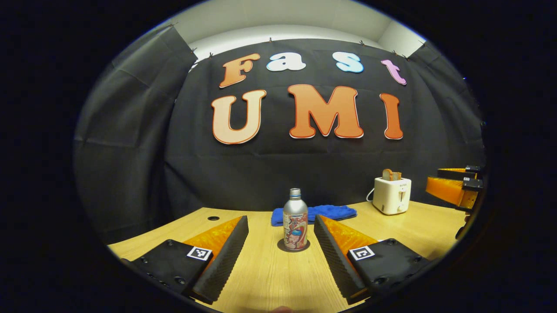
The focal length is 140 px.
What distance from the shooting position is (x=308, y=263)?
9.18 inches

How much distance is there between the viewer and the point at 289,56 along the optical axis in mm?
670

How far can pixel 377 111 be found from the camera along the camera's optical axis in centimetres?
61.5

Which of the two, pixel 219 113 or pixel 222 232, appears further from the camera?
pixel 219 113

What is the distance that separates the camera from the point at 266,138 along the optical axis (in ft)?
2.077

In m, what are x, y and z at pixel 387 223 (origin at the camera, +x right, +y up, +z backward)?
(0.400, -0.264, -0.336)

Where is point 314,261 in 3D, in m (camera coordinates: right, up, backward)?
(0.087, -0.275, -0.235)

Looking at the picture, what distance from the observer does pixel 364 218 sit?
0.438 meters

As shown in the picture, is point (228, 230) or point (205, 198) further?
point (205, 198)

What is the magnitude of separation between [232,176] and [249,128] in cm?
27.4

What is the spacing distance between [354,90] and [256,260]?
0.949 metres

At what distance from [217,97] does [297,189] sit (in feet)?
2.436

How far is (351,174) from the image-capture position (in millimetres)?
631

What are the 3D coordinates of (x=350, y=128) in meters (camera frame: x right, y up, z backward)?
(0.361, 0.173, -0.611)

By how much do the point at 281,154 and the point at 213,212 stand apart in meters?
0.465

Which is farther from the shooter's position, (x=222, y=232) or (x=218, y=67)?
(x=218, y=67)

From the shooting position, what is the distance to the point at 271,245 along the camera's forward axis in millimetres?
329

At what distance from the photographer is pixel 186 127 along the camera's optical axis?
0.683m

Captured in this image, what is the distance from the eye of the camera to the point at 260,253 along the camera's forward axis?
28.9 centimetres

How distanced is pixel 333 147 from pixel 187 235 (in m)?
0.729

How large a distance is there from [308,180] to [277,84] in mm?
582
